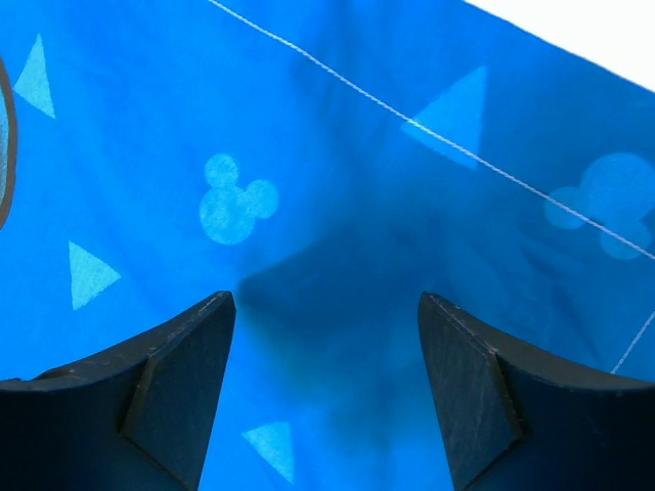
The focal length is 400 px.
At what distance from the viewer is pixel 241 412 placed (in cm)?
17.6

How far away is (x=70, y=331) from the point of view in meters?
0.194

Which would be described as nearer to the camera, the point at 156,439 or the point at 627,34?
the point at 156,439

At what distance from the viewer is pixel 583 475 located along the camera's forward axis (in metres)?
0.057

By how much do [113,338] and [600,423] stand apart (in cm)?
19.4

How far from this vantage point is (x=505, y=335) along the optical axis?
0.321 ft

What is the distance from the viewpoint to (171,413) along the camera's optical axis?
0.092 m

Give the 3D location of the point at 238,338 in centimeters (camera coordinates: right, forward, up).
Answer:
(-3.6, 17.0, -4.0)

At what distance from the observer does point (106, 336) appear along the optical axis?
19.0 cm

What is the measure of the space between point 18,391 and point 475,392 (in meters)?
0.085

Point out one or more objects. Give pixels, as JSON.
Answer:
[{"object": "blue cloth", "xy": [307, 153]}]

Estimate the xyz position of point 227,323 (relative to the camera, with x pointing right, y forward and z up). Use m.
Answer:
(-0.034, 0.142, -0.028)

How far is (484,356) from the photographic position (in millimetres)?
85

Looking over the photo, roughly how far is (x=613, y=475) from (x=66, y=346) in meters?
0.220

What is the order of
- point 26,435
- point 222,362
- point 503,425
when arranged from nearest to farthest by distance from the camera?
point 26,435, point 503,425, point 222,362

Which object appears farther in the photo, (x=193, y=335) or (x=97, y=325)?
(x=97, y=325)

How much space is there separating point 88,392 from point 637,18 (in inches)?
6.83

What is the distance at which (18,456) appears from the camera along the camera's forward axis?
53 millimetres
